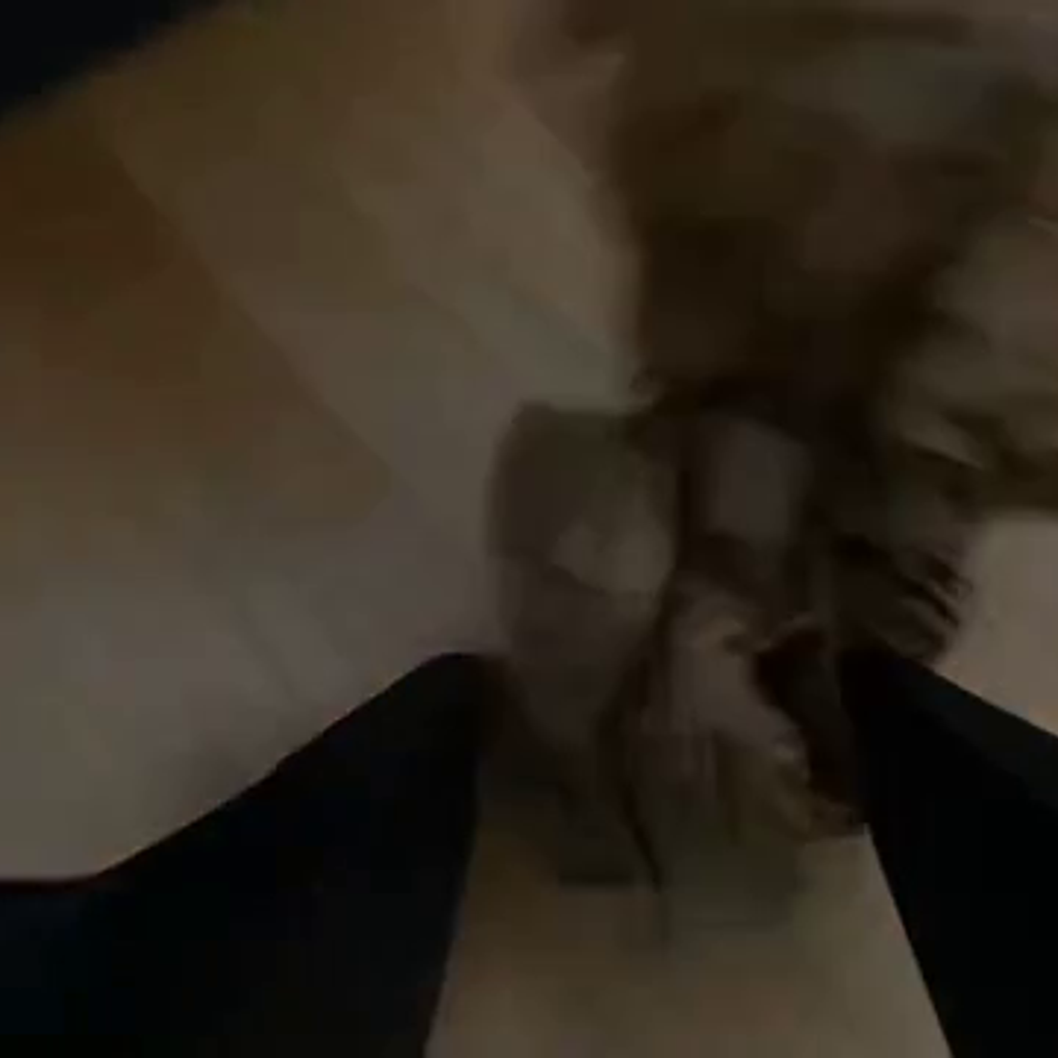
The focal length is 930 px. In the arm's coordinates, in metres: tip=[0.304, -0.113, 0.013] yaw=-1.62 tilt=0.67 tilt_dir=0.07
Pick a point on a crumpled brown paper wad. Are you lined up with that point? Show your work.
Crumpled brown paper wad: at (750, 630)
Where the gripper would land if it went straight down: (659, 694)
Error right in the image ≈ 0.010 m
Error up in the image ≈ 0.004 m
Image right, in the arm's axes = (cos(yaw), sin(yaw)) = (cos(-1.62), sin(-1.62)) = (-0.049, -0.999)
Image up, in the arm's axes = (-sin(yaw), cos(yaw)) = (0.999, -0.049)
Move = error right · image right + error up · image up = 0.010 · (-0.049, -0.999) + 0.004 · (0.999, -0.049) = (0.004, -0.010) m
Target = tip + move = (0.304, -0.113) + (0.004, -0.010) = (0.308, -0.123) m
Distance to move = √(0.004² + (-0.010)²) = 0.011 m
Lined up (within 0.02 m)? 0.011 < 0.02, so yes
